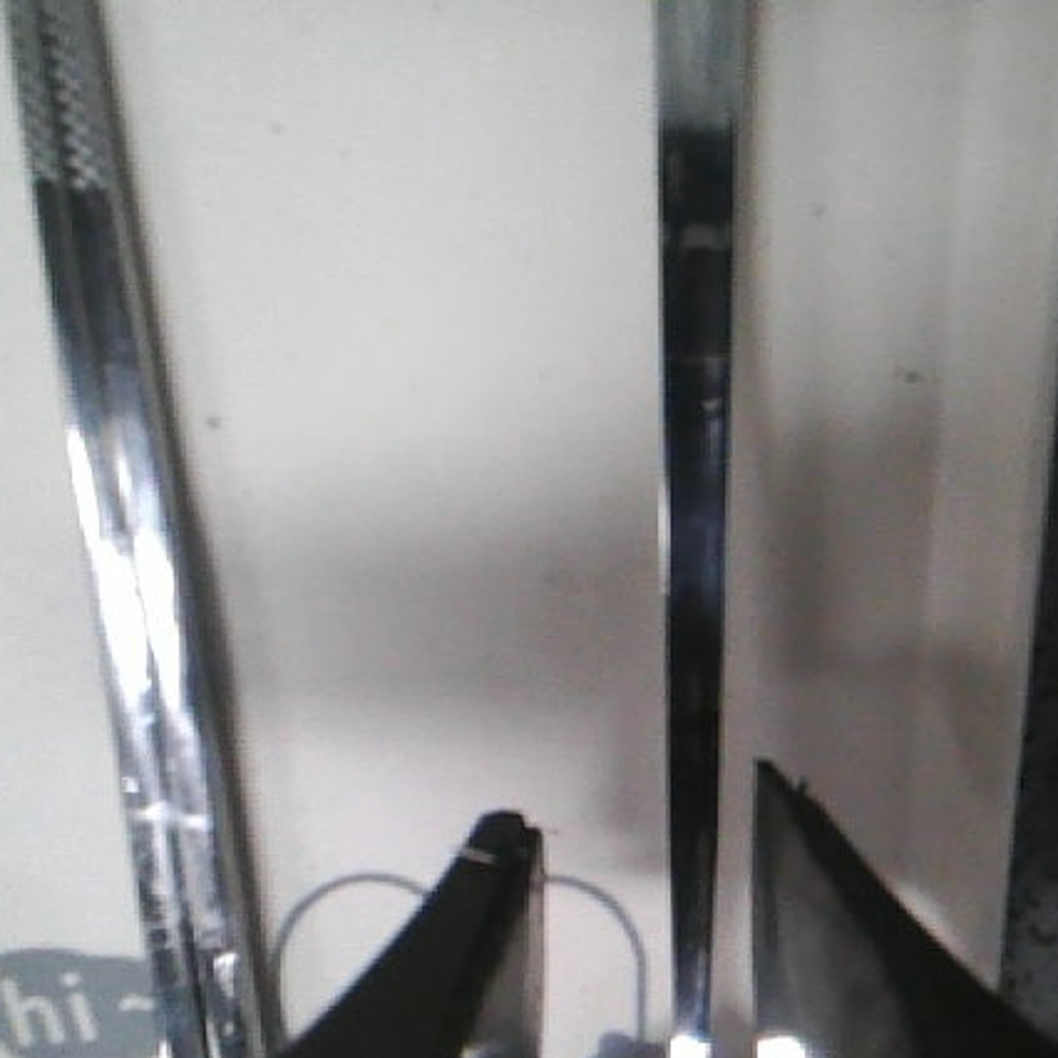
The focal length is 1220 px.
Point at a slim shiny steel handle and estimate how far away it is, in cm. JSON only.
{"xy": [122, 470], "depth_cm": 13.7}
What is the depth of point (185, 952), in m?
0.15
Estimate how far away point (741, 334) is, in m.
0.13
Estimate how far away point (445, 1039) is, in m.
0.08
